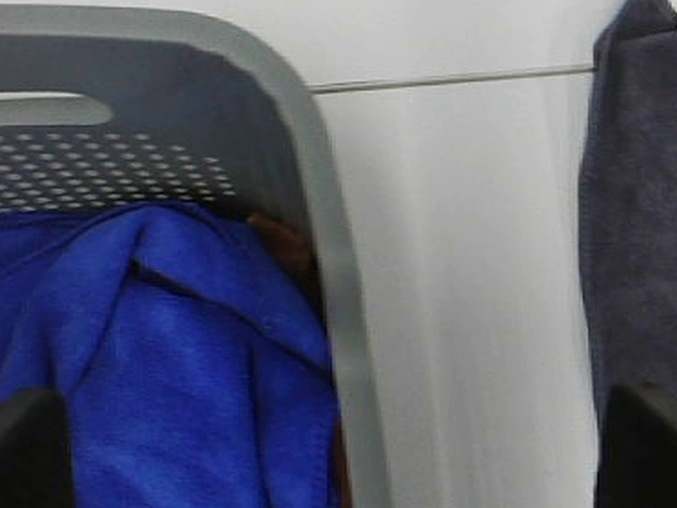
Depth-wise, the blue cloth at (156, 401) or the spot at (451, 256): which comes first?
The blue cloth at (156, 401).
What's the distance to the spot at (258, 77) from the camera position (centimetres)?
24.5 centimetres.
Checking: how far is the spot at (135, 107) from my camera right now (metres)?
0.289 metres.
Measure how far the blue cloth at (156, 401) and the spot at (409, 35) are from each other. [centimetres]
22.6 centimetres.
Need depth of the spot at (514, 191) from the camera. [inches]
17.1 inches.
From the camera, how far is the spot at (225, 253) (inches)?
13.8 inches.
